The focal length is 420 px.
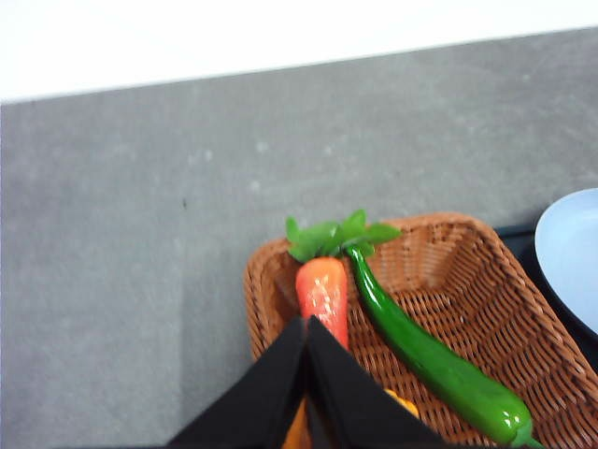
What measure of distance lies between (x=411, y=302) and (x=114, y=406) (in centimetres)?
24.0

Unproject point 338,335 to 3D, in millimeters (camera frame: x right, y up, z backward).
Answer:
(19, -76, -289)

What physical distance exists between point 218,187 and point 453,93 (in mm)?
364

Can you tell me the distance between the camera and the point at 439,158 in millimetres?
505

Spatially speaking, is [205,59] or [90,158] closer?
[90,158]

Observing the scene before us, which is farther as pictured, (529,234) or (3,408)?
(529,234)

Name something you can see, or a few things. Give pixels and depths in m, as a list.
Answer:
- long green pepper (434, 366): 0.286 m

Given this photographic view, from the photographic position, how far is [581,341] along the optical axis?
331 mm

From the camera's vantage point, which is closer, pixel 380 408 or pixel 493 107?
pixel 380 408

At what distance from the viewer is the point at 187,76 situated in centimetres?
66.1

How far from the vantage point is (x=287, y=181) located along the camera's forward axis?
0.483 meters

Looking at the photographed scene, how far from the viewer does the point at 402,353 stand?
301 millimetres

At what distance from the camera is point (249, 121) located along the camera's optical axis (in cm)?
57.3

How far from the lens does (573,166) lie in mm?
488

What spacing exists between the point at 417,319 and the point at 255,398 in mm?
280

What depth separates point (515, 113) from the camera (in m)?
0.567

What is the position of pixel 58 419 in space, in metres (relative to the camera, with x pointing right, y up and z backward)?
(-0.181, -0.140, -0.305)

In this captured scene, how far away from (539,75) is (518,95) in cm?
7.6
